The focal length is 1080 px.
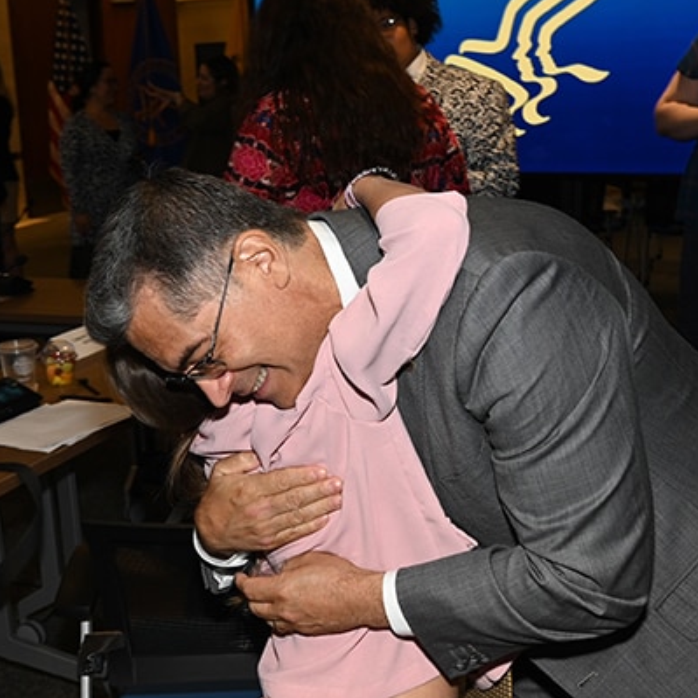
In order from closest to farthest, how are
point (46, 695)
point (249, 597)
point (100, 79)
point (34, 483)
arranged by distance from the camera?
point (249, 597), point (34, 483), point (46, 695), point (100, 79)

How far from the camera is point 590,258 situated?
3.37 feet

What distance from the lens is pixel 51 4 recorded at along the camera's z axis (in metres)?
11.3

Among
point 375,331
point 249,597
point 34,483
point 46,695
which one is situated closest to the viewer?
point 375,331

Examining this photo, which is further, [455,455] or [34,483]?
[34,483]

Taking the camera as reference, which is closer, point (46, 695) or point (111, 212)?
point (111, 212)

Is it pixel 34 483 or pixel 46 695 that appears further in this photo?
pixel 46 695

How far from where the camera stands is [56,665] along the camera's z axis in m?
2.56

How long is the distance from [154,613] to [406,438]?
776 mm

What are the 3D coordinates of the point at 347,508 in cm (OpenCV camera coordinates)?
(0, 16, 106)

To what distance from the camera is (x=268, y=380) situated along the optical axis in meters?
1.06

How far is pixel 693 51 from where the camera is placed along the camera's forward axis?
124 inches

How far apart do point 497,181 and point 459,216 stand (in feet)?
6.58

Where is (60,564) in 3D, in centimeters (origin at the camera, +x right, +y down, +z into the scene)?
(-80, 59, 295)

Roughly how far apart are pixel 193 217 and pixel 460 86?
2.09 meters

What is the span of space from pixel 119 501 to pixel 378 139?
1.95 meters

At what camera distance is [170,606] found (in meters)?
1.64

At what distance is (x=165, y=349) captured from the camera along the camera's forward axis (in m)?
1.00

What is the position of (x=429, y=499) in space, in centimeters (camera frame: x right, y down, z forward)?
(8, 15, 107)

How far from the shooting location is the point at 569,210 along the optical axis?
441cm

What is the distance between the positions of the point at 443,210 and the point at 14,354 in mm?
2051

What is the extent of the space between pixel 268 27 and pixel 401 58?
1.86ft

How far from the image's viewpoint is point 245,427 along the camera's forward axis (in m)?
1.13
